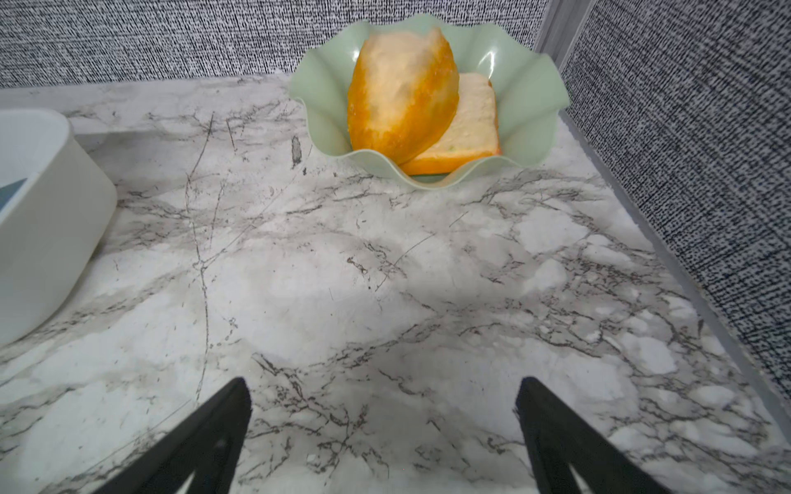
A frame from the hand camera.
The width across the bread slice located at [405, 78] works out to 8.7 centimeters.
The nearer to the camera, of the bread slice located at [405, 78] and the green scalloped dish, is the bread slice.
